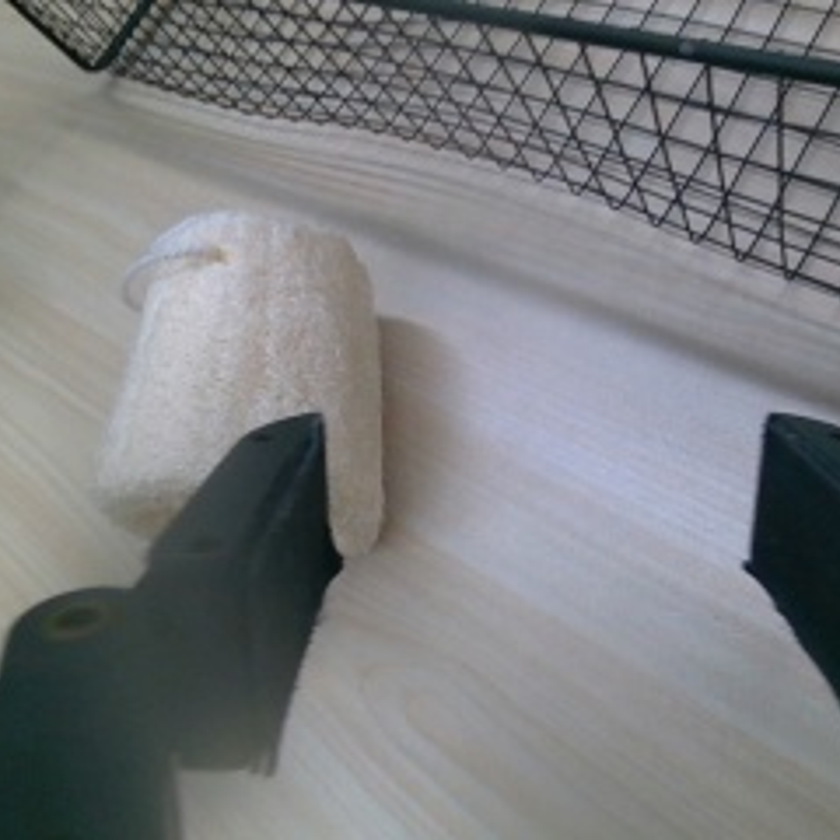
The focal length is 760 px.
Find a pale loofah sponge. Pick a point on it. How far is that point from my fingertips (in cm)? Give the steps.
Where the fingertips would meet: pixel (535, 463), depth ~ 11.2 cm
Pale loofah sponge: pixel (246, 288), depth ~ 17.8 cm
Forward = object depth - fingertip depth = 17.8 - 11.2 = 6.6 cm
Right of the fingertips ~ -6.2 cm
Down from the fingertips ~ -3.7 cm
Total distance = sqrt(forward**2 + right**2 + down**2) = sqrt(6.6**2 + (-6.2)**2 + (-3.7)**2) = 9.8 cm
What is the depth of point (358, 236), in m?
0.25
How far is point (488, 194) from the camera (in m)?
0.23
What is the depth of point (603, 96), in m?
0.23
